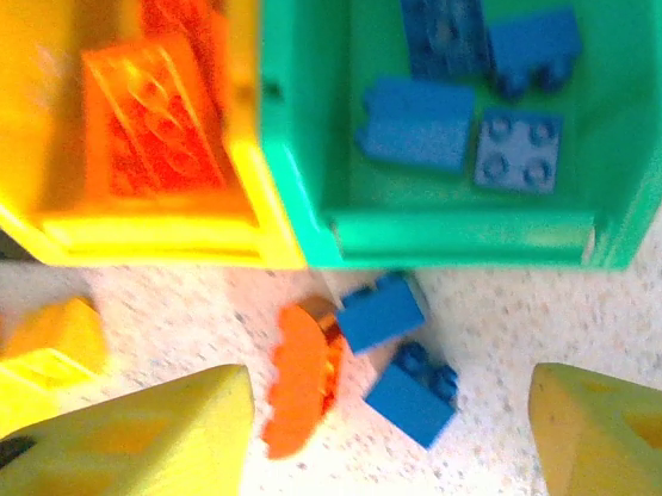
For someone standing in front of the camera and facing it, is the yellow bin located at column 62, row 7 to their left or right? Format: JSON Answer: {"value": "right"}
If a printed copy of the photo were rotated by 180 degrees twice, where would the yellow bin located at column 62, row 7 be, left or right? Format: JSON Answer: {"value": "left"}
